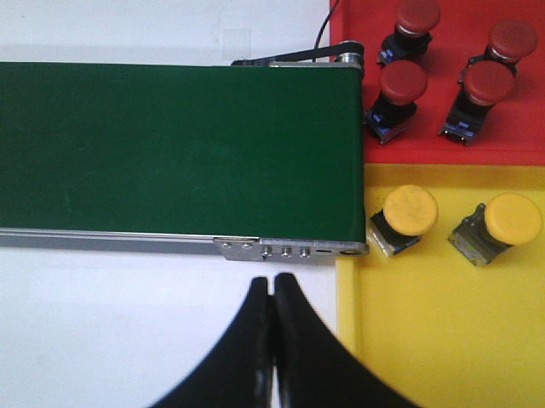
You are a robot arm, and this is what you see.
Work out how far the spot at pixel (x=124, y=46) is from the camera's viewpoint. 454 millimeters
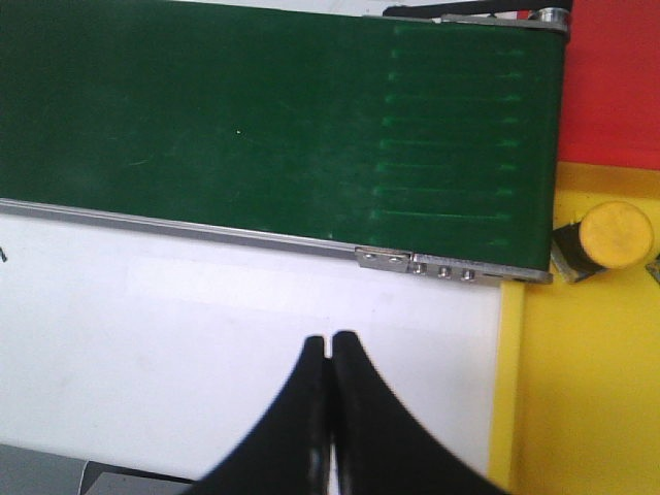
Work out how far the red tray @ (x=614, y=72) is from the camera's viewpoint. 374 millimeters
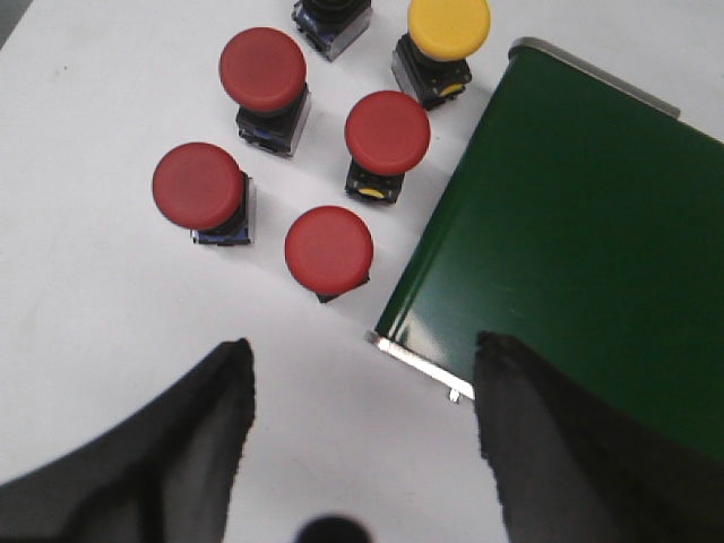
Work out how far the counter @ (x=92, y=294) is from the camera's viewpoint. 304 millimeters
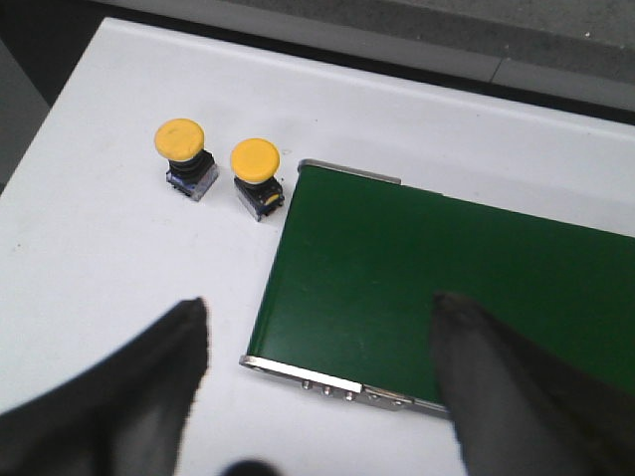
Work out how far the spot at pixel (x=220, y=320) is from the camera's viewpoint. 394 millimeters
